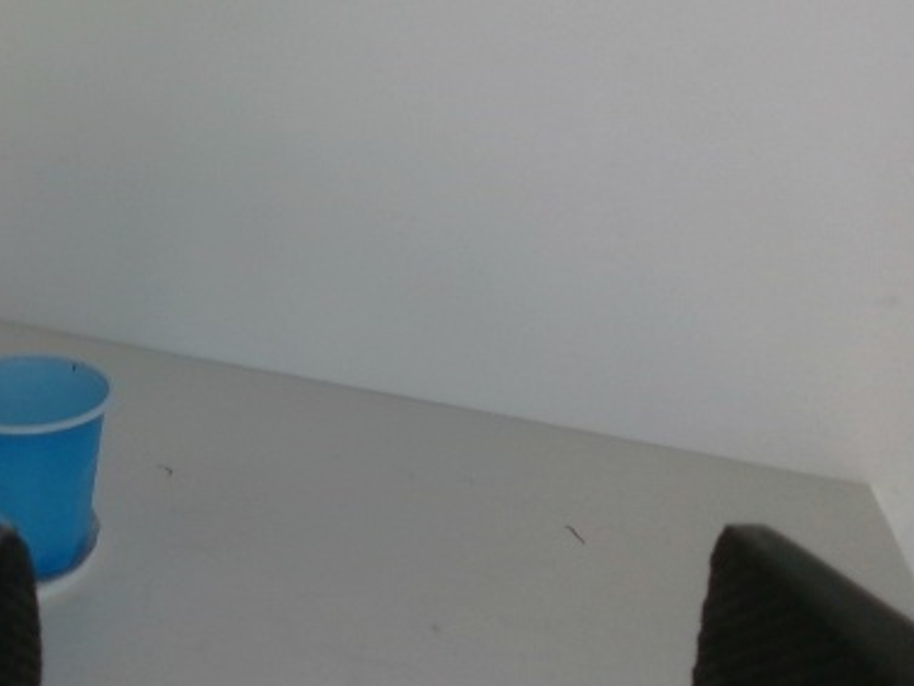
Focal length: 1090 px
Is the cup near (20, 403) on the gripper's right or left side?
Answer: left
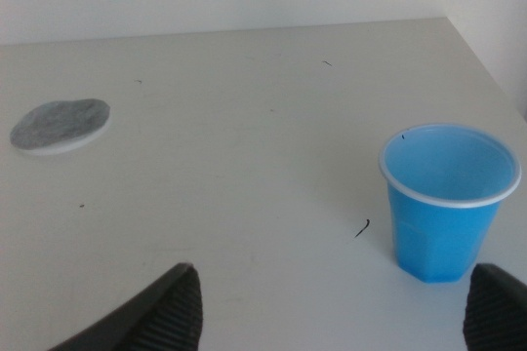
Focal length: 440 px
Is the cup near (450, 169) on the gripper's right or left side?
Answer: right
